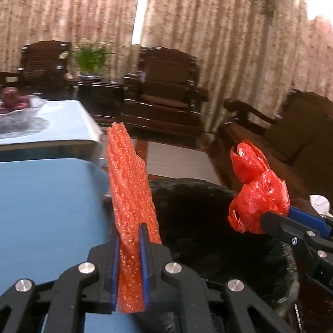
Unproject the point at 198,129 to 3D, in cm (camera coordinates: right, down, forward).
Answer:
(32.3, -37.2, 201.0)

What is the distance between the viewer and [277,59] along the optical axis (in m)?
2.128

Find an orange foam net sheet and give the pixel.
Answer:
[132,195]

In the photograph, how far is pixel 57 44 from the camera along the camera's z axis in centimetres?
202.3

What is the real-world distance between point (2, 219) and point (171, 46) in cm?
265.3

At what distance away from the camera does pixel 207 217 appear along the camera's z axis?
44.7 cm

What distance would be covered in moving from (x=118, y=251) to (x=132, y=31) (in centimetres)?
275.9

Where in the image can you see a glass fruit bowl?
[14, 115]

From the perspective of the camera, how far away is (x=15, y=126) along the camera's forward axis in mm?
547

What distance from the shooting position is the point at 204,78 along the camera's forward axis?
2516 mm

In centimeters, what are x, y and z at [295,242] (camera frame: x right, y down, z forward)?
(8.9, 4.7, 10.9)

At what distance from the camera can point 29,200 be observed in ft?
1.008

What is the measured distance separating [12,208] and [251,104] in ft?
9.938

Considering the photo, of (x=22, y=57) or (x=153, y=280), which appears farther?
(x=22, y=57)

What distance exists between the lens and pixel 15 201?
293 mm

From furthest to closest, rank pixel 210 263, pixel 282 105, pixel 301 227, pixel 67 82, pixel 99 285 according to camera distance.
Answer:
pixel 67 82
pixel 282 105
pixel 210 263
pixel 301 227
pixel 99 285

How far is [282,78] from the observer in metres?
2.039

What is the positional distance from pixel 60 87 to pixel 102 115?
0.661m

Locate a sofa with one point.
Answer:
[310, 149]

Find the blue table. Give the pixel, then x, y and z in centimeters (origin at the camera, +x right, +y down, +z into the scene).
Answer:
[22, 195], at (-27.1, 5.2, 31.3)

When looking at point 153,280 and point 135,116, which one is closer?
point 153,280

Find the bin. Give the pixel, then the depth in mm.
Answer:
[210, 228], 450 mm
